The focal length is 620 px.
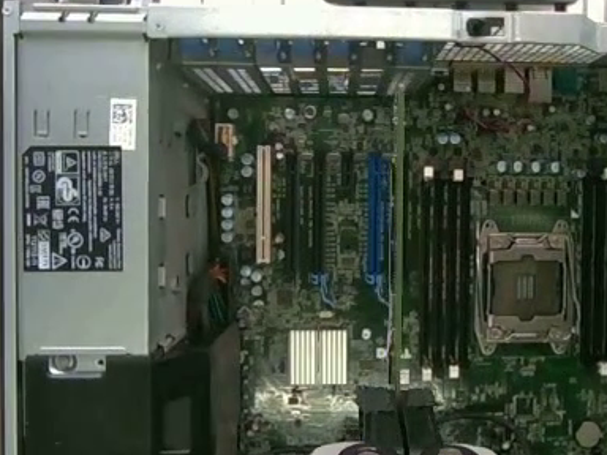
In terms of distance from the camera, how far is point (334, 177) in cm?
46.7

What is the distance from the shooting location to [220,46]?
0.346 meters

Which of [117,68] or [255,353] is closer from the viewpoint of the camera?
[117,68]

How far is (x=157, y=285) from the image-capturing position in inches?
13.69

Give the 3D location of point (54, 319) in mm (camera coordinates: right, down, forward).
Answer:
(-126, 47, 333)

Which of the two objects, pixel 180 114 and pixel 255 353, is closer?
pixel 180 114

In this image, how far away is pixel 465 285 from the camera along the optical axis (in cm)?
46.3

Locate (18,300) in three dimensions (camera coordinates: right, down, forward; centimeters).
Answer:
(-14.4, 3.7, 33.3)

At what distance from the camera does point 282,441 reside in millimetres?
478

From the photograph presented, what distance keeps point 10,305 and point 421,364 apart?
280 mm

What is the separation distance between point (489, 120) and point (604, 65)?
0.293 ft

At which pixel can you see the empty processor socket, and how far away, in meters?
(527, 286), 0.459 meters

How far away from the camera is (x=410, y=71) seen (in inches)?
14.50

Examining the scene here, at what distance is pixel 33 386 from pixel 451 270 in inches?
11.20

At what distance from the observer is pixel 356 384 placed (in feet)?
1.547

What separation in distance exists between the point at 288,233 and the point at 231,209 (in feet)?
0.148

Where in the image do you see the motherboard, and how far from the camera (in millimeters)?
(339,302), 471 millimeters

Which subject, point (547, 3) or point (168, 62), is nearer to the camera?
point (168, 62)

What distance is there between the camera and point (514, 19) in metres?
0.310
